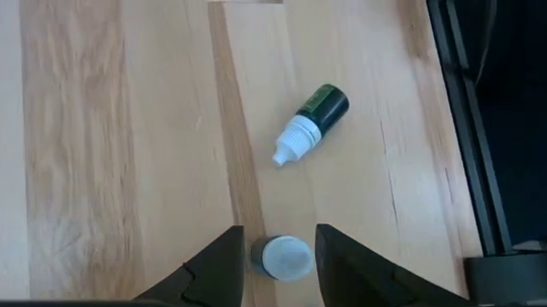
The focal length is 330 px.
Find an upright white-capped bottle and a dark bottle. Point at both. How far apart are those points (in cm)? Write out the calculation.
Upright white-capped bottle: pixel (283, 258), depth ≈ 13.1 cm
Dark bottle: pixel (311, 114), depth ≈ 15.8 cm
Gap in the image plane ≈ 6.6 cm
Depth gap = 15.8 − 13.1 = 2.7 cm
Distance = √(gap in the image plane² + depth gap²) = √(6.6² + 2.7²) = 7.1 cm
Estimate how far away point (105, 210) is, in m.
0.147
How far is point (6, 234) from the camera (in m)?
0.137
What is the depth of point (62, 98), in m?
0.151
